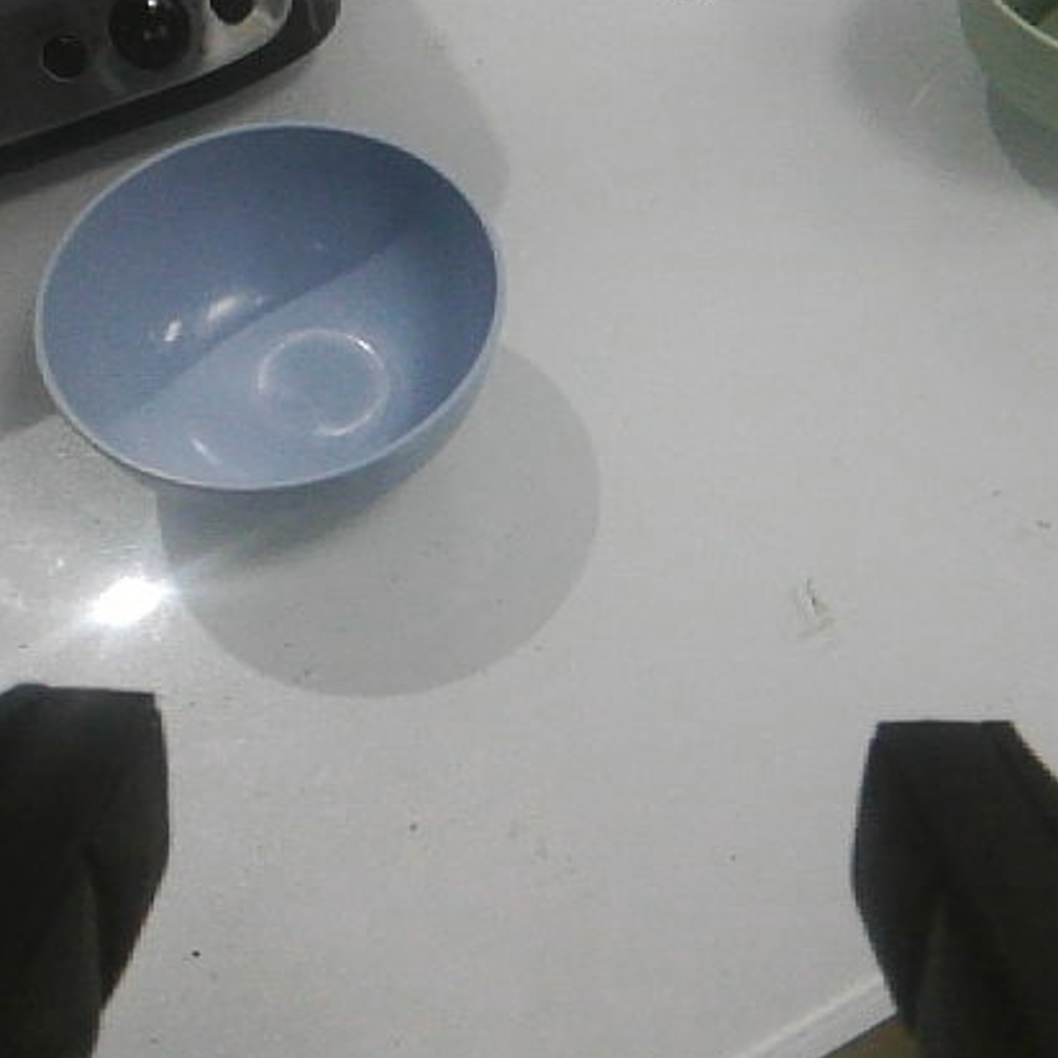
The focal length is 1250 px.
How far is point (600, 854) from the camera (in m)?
0.337
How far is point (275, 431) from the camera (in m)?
0.407
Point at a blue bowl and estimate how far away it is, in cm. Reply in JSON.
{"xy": [265, 313], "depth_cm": 42.6}
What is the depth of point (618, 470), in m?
0.396
